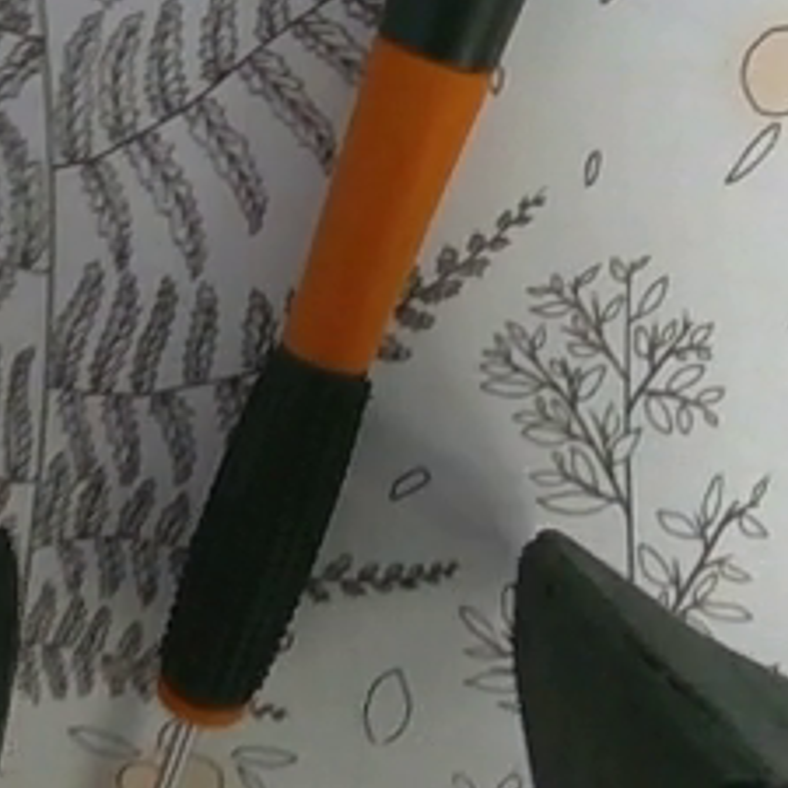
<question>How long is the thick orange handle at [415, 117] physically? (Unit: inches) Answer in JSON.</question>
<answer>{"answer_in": 1.2}</answer>
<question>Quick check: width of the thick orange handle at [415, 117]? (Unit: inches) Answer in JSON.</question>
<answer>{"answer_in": 0.4}</answer>
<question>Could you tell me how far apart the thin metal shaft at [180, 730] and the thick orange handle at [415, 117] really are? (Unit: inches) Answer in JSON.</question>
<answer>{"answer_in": 3.2}</answer>
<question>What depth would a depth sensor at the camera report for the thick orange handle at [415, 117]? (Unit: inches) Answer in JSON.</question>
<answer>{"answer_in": 4.9}</answer>
